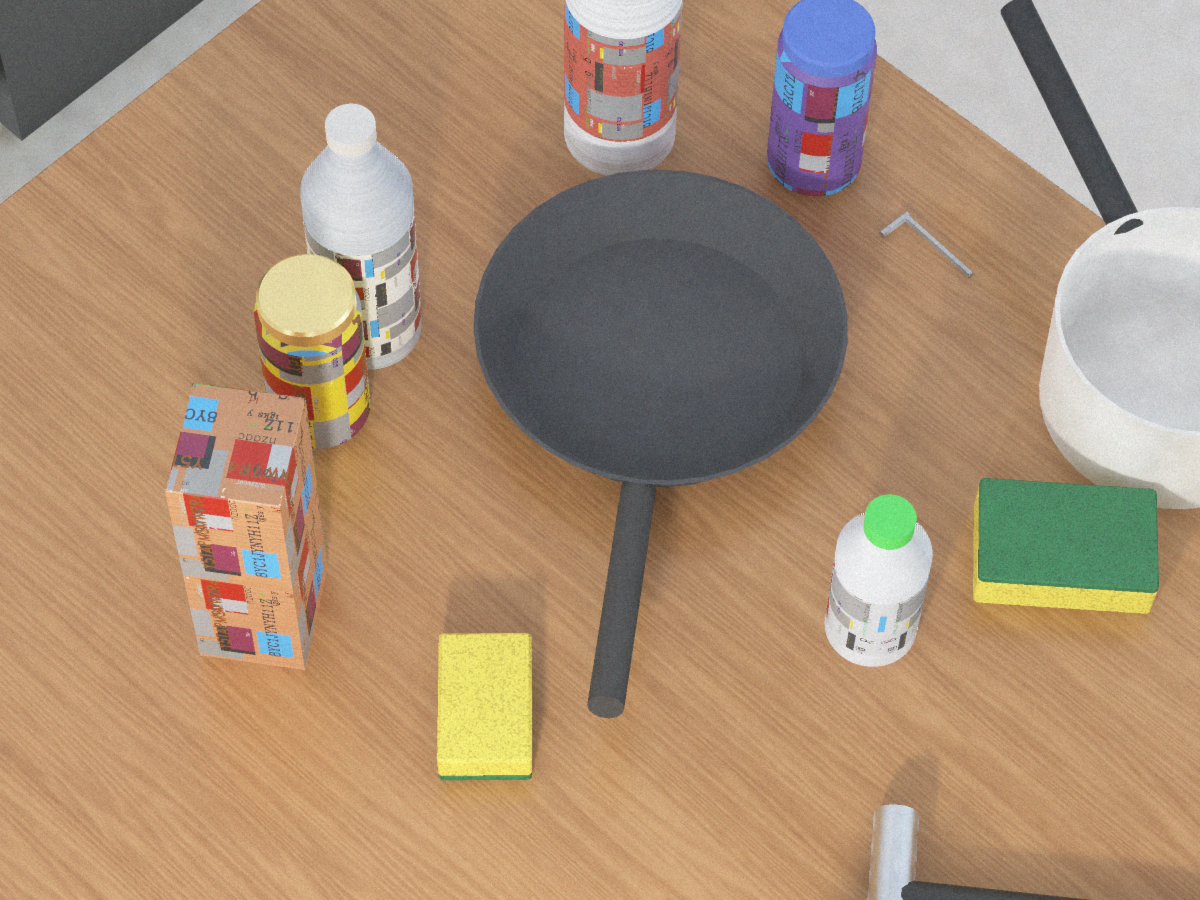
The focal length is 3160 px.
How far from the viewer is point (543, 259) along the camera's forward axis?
6.813 ft

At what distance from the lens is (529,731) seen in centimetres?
189.2

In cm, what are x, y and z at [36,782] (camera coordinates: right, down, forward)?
(-33.9, 20.0, 190.1)

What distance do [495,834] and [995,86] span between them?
5.371 feet

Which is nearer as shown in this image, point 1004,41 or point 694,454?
point 694,454

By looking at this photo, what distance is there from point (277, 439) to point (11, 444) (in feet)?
0.995

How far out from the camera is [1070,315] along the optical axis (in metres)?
2.057

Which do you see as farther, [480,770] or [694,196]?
[694,196]

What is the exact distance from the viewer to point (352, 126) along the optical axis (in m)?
1.879

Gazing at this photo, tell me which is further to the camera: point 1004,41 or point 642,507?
point 1004,41

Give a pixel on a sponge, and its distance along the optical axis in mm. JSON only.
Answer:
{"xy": [485, 706], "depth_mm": 1900}

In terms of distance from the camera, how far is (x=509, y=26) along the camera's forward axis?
219.7cm

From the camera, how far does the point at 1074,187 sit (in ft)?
10.703

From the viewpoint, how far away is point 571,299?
207.7 centimetres

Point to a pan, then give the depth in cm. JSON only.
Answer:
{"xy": [657, 350], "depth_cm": 205.8}

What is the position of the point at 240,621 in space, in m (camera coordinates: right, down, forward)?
(-0.216, 0.103, 1.896)

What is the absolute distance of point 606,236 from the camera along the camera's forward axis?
2096 mm

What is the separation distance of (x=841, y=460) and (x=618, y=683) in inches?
9.97

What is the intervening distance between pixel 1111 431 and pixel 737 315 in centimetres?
26.7
